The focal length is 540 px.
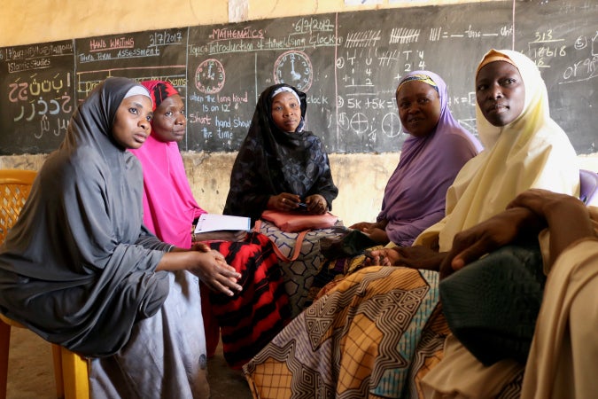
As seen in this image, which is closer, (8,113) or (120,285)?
(120,285)

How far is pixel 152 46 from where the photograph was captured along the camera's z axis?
224 inches

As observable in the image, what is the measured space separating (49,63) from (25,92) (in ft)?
1.51

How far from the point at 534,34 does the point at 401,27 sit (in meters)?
1.09

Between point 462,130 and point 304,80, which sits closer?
point 462,130

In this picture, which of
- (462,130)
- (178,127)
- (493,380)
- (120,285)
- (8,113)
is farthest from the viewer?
(8,113)

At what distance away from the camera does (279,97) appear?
10.5 ft

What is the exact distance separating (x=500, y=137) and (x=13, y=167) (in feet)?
19.1

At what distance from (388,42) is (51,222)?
372 centimetres

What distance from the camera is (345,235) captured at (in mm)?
2574

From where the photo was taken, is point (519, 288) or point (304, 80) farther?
point (304, 80)

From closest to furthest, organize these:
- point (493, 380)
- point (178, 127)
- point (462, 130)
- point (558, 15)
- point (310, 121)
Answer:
point (493, 380) → point (462, 130) → point (178, 127) → point (558, 15) → point (310, 121)

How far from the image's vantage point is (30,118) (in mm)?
6199

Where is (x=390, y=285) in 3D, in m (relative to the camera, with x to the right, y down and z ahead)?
(0.27, 0.25, 1.60)

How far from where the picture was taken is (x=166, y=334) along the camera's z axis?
1.94 meters

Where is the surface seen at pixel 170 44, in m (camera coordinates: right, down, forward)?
(-1.33, -1.60, 5.61)

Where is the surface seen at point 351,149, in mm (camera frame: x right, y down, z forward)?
(487, -466, 5051)

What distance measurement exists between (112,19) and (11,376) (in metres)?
4.35

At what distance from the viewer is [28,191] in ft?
7.94

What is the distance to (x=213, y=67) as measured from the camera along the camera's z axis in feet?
17.9

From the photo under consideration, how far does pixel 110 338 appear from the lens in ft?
6.09

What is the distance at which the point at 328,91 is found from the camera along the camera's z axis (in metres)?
5.08

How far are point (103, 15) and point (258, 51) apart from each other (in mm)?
1897
